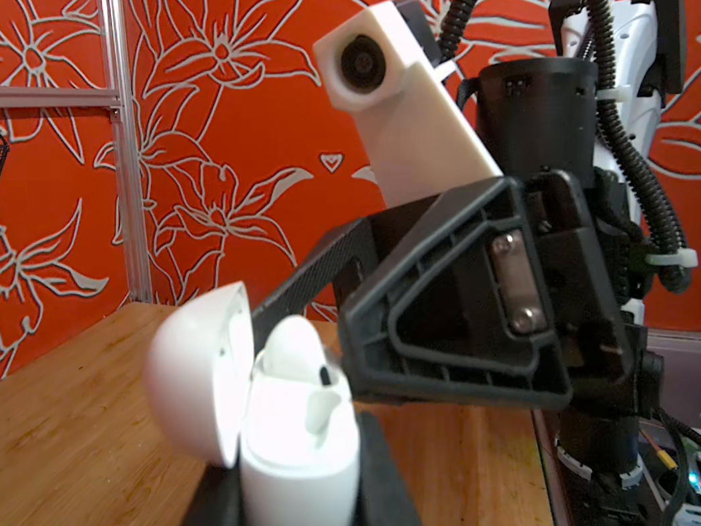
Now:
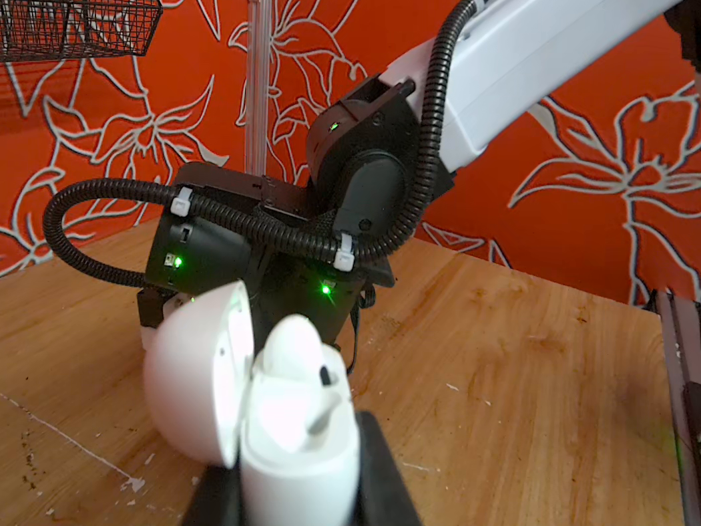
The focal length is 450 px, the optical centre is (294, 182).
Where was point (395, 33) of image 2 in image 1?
[253, 133]
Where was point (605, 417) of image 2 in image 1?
[482, 448]
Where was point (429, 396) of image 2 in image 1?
hidden
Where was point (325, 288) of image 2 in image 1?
hidden
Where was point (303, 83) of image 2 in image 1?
[177, 191]
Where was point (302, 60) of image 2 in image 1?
[173, 169]
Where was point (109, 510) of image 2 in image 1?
out of view
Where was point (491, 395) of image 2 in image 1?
hidden
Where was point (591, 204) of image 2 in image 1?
hidden
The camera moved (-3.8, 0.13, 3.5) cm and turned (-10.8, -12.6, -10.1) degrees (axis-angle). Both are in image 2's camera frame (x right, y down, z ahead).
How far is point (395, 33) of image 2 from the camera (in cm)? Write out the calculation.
Match in image 1: (253, 133)
Lens distortion: small, but non-square pixels can throw off triangulation
Estimated depth ≈ 77.8 cm
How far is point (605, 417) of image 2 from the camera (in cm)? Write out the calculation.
Match in image 1: (482, 448)
Lens distortion: small, but non-square pixels can throw off triangulation
Estimated depth ≈ 42.1 cm
